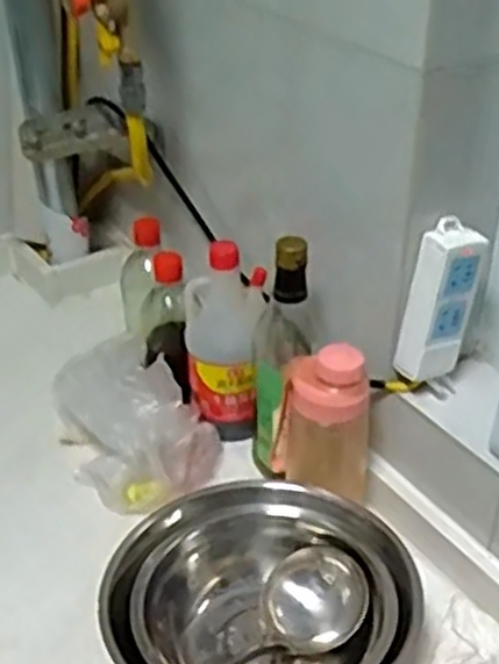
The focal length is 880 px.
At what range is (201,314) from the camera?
86.8cm

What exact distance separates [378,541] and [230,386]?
0.256m

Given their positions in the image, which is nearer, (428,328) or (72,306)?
(428,328)

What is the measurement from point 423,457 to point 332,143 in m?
0.295

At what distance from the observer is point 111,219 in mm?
1201

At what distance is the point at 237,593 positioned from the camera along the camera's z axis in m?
0.737

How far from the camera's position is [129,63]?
0.817 m

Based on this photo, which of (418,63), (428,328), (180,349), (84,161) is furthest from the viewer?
(84,161)

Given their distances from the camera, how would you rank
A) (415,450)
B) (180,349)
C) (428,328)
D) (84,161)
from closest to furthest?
(428,328) → (415,450) → (180,349) → (84,161)

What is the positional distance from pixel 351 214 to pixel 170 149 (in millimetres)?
286

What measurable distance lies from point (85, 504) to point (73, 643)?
157mm

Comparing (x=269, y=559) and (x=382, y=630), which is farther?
(x=269, y=559)

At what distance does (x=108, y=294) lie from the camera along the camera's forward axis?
116.0 centimetres

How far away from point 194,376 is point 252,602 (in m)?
0.256

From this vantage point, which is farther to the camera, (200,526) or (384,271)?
(384,271)

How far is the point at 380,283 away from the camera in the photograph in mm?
821

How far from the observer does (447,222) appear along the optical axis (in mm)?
712

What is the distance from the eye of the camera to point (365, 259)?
32.17 inches

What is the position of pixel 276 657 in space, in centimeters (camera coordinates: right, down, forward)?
(2.2, 26.6, 69.3)

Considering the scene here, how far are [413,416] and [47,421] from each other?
1.300ft

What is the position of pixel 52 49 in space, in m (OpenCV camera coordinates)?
(-0.221, -0.316, 1.057)

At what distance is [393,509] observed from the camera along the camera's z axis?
31.71 inches

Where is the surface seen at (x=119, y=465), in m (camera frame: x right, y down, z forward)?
(-0.124, 0.128, 0.836)
